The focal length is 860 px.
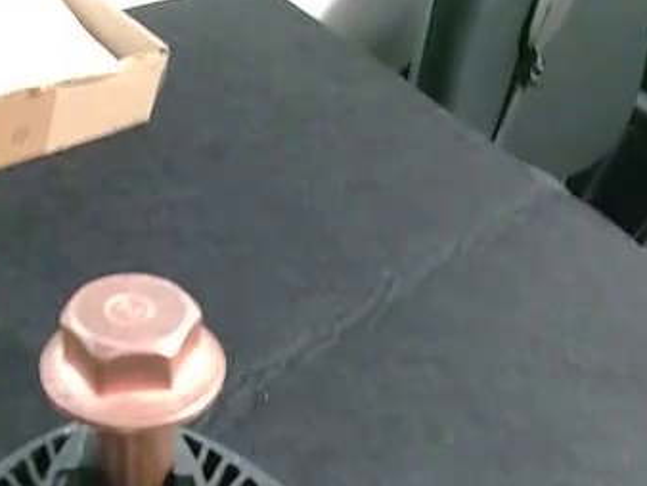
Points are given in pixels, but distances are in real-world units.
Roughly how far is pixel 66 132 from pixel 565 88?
0.592 metres

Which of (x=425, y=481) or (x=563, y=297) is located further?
(x=563, y=297)

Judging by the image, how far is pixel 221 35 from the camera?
78.6 centimetres

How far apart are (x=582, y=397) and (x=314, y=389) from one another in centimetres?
16.6

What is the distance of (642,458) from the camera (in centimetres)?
48.1

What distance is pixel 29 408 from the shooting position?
37.4 cm

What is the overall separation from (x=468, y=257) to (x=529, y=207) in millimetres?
104

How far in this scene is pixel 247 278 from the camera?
19.73 inches

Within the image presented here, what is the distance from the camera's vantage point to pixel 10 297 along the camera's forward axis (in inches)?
17.01

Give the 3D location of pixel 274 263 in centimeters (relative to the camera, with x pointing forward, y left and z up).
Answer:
(52.3, 2.9, -1.2)

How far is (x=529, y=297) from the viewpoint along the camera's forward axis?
1.905 ft

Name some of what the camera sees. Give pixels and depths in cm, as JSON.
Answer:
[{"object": "bolt", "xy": [133, 360], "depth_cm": 9.8}]

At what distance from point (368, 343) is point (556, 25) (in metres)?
0.524

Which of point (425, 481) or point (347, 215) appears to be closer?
point (425, 481)

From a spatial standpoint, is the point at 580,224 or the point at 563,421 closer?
the point at 563,421

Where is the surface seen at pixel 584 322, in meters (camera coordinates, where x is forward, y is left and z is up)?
(0.573, -0.165, -0.052)

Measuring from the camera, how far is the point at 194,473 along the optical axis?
0.109m

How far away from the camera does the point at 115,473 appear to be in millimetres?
110
